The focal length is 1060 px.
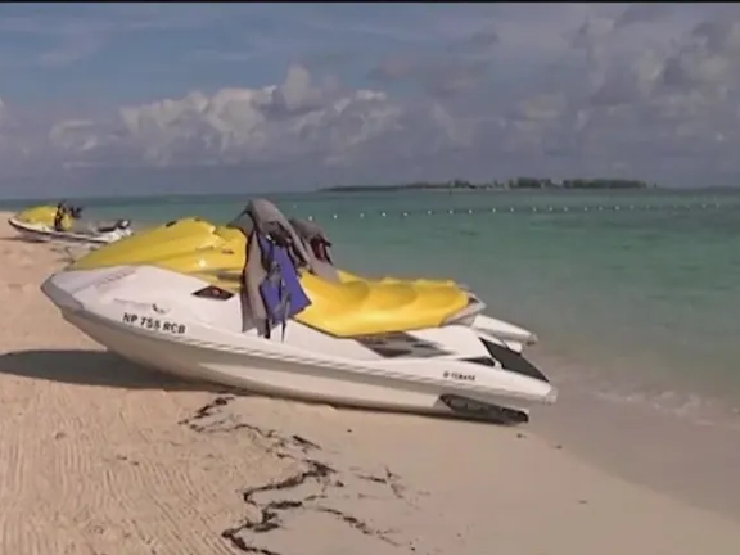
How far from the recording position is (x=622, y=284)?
1338 cm

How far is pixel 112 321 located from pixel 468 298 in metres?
2.47

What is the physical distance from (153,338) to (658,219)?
19.2 m

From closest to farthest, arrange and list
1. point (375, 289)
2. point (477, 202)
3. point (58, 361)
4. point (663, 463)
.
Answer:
point (663, 463) < point (375, 289) < point (58, 361) < point (477, 202)

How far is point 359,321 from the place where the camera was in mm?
7086

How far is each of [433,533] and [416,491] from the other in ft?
2.13

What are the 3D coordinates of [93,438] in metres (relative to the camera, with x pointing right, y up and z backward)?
(-1.63, -0.95, -6.23)

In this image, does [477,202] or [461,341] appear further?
[477,202]

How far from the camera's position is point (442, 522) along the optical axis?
16.0 ft

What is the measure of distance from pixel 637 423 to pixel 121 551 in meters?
4.02

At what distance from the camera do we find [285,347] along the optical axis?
705 cm

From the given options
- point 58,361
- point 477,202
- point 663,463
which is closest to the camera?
point 663,463

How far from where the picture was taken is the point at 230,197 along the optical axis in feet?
31.9

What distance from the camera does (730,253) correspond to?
570 inches

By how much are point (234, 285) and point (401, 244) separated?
11.3 meters

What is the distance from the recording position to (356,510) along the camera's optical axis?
502 cm

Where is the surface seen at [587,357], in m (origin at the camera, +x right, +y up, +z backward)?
(1.94, -0.72, -9.45)

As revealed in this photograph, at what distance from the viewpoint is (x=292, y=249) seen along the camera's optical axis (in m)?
7.29

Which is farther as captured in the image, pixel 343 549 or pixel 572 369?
pixel 572 369

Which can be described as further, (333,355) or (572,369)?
(572,369)

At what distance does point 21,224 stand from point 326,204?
38.6 ft

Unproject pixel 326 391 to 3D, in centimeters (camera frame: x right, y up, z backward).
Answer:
(-29, -76, -712)

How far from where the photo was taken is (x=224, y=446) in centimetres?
612
